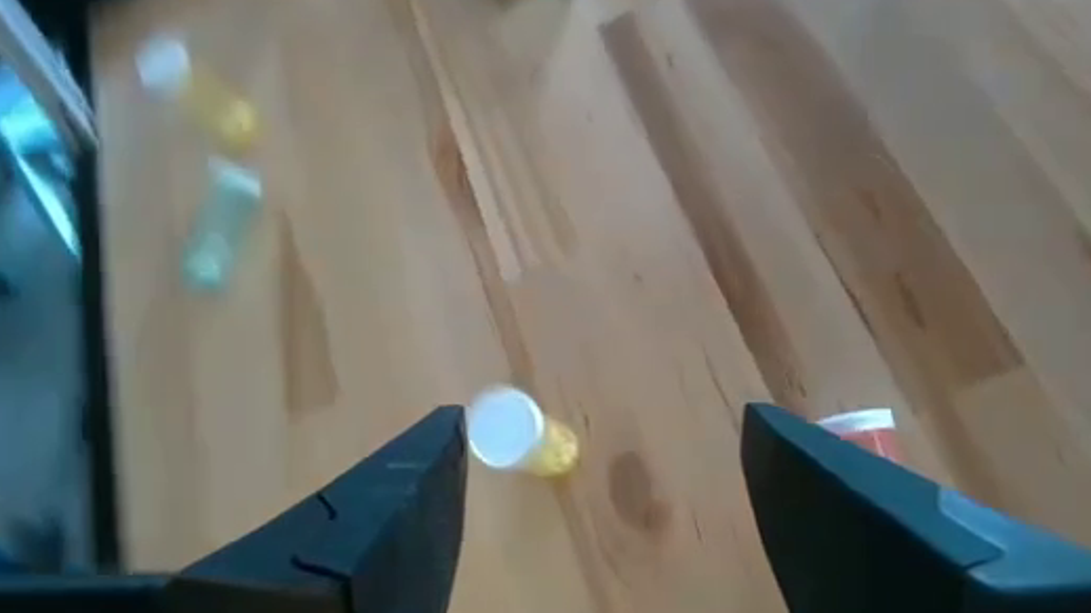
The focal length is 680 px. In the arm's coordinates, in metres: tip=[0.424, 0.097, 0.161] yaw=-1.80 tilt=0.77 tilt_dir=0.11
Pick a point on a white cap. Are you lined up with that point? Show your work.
White cap: at (506, 422)
Spot straight below the gripper: (714, 510)
Offset right in the picture: about -0.062 m
Offset up in the picture: about 0.025 m
Picture right, in the arm's axes = (cos(yaw), sin(yaw)) = (cos(-1.80), sin(-1.80)) = (-0.227, -0.974)
Picture up, in the arm's axes = (-sin(yaw), cos(yaw)) = (0.974, -0.227)
Move = offset right * picture right + offset up * picture up = -0.062 * (-0.227, -0.974) + 0.025 * (0.974, -0.227) = (0.038, 0.055) m
Goal = tip + move = (0.424, 0.097) + (0.038, 0.055) = (0.462, 0.152) m
Distance to move = sqrt(0.038^2 + 0.055^2) = 0.067 m
Lined up (within 0.02 m)? 0.067 >= 0.02, so no
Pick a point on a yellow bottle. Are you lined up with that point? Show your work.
Yellow bottle: at (173, 78)
Spot straight below the gripper: (714, 510)
Offset right in the picture: about -0.249 m
Offset up in the picture: about 0.211 m
Picture right, in the arm's axes = (cos(yaw), sin(yaw)) = (cos(-1.80), sin(-1.80)) = (-0.227, -0.974)
Picture up, in the arm's axes = (-sin(yaw), cos(yaw)) = (0.974, -0.227)
Move = offset right * picture right + offset up * picture up = -0.249 * (-0.227, -0.974) + 0.211 * (0.974, -0.227) = (0.262, 0.195) m
Goal = tip + move = (0.424, 0.097) + (0.262, 0.195) = (0.686, 0.292) m
Distance to move = sqrt(0.262^2 + 0.195^2) = 0.327 m
Lined up (within 0.02 m)? 0.327 >= 0.02, so no
